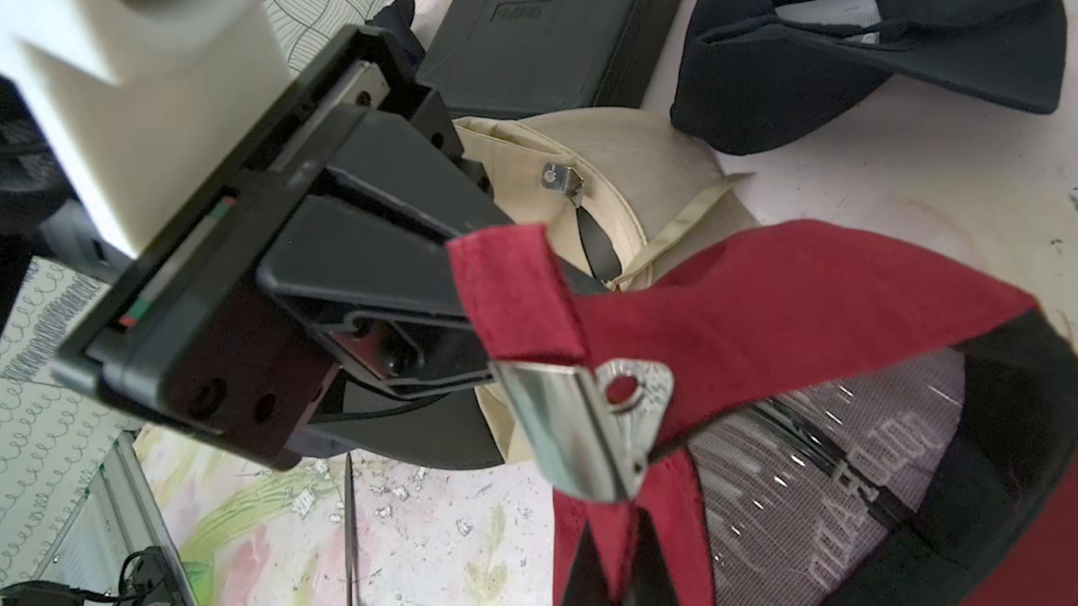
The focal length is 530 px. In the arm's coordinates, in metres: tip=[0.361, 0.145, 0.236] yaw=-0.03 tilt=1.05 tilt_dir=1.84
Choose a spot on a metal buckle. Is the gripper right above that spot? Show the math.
Metal buckle: pixel (580, 424)
Where the gripper would land: (812, 556)
Offset right in the picture ≈ 0.011 m, ignoring height (the point only appears left of the landing spot because of the viewpoint)
Offset up in the picture ≈ 0.013 m
Picture right, in the arm's axes = (cos(yaw), sin(yaw)) = (cos(-0.03), sin(-0.03)) = (1.000, -0.030)
Picture up, in the arm's axes = (-sin(yaw), cos(yaw)) = (0.030, 1.000)
Move = offset right · picture right + offset up · picture up = 0.011 · (1.000, -0.030) + 0.013 · (0.030, 1.000) = (0.011, 0.013) m
Goal = tip + move = (0.361, 0.145) + (0.011, 0.013) = (0.372, 0.158) m
Length of the move = √(0.011² + 0.013²) = 0.017 m
Lined up (within 0.02 m)? 0.017 < 0.02, so yes
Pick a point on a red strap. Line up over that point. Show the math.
Red strap: pixel (514, 299)
Where the gripper would land: (812, 556)
Offset right in the picture ≈ 0.007 m, ignoring height (the point only appears left of the landing spot because of the viewpoint)
Offset up in the picture ≈ 0.026 m
Picture right, in the arm's axes = (cos(yaw), sin(yaw)) = (cos(-0.03), sin(-0.03)) = (1.000, -0.030)
Picture up, in the arm's axes = (-sin(yaw), cos(yaw)) = (0.030, 1.000)
Move = offset right · picture right + offset up · picture up = 0.007 · (1.000, -0.030) + 0.026 · (0.030, 1.000) = (0.008, 0.026) m
Goal = tip + move = (0.361, 0.145) + (0.008, 0.026) = (0.369, 0.171) m
Length of the move = √(0.008² + 0.026²) = 0.027 m
Lined up before moving (within 0.02 m)? 0.027 ≥ 0.02, so no
